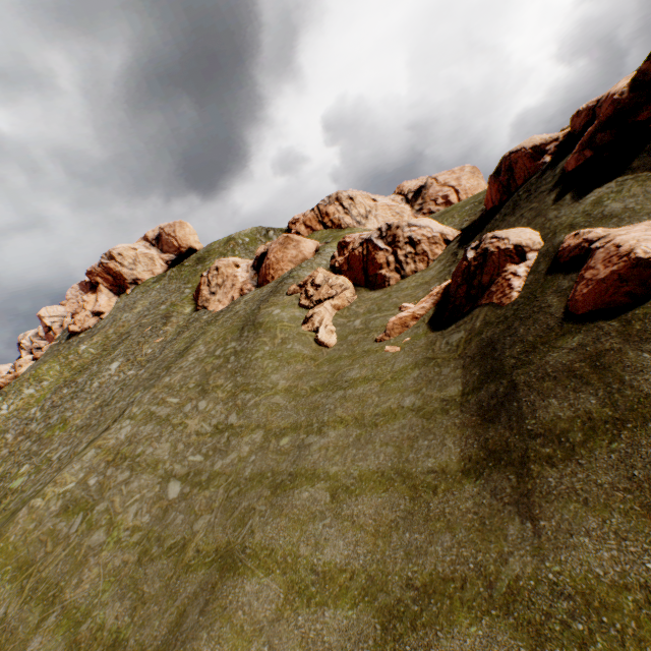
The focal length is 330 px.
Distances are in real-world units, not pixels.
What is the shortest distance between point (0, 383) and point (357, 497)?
3465 inches

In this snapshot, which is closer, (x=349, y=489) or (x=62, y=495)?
(x=349, y=489)

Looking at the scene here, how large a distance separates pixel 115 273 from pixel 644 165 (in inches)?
3418

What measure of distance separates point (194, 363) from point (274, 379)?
11.2 metres

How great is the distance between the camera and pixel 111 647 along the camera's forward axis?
10.8 m

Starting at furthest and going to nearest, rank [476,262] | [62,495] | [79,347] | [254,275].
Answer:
[79,347] > [254,275] > [62,495] > [476,262]

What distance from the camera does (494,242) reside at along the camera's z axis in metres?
15.8

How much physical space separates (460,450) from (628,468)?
13.3 ft

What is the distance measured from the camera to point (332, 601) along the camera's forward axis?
27.2 ft

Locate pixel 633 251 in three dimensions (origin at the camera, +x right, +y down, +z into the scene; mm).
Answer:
(8390, -2011, 8875)

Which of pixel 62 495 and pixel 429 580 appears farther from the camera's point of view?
pixel 62 495

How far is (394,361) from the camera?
17484 millimetres

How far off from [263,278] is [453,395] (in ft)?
109

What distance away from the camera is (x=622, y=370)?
7.72 meters

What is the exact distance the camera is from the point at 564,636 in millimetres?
5352

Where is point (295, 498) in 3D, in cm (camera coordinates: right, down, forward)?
(-110, 634, 1190)

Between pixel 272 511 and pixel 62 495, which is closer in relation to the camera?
pixel 272 511

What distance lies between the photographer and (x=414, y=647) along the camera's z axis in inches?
254

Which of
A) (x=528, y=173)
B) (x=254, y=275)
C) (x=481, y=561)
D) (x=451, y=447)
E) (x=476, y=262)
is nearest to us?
(x=481, y=561)

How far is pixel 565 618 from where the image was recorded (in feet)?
18.0

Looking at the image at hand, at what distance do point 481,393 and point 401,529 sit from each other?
5.00 meters

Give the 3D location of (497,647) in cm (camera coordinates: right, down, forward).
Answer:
(305, 569, 575)

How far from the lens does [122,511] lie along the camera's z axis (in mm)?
17203
